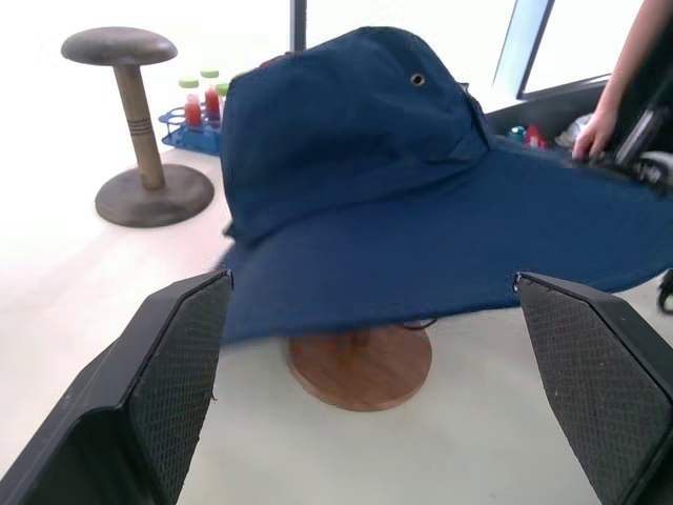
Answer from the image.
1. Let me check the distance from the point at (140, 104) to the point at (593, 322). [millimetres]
roughly 453 mm
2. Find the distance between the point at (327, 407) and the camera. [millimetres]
roughly 310 mm
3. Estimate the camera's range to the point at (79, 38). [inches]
roughly 13.6 in
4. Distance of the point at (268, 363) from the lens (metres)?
roughly 0.335 m
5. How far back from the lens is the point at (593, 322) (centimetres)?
roughly 7.5 cm
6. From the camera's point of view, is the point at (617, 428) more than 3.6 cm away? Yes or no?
yes
